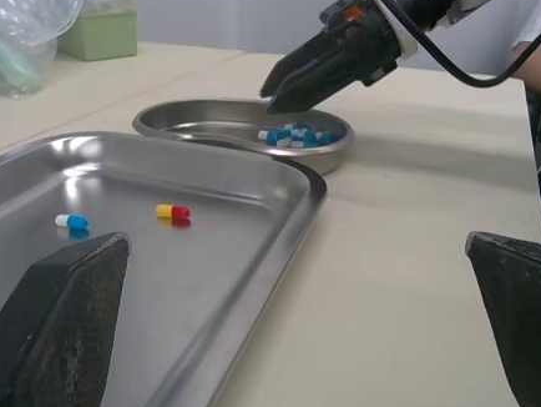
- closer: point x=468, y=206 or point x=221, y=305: point x=221, y=305
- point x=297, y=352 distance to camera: 19.8 cm
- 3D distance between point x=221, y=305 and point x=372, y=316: 6.7 cm
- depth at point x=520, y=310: 8.2 cm
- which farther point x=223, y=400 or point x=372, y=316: point x=372, y=316
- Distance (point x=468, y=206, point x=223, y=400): 21.3 cm
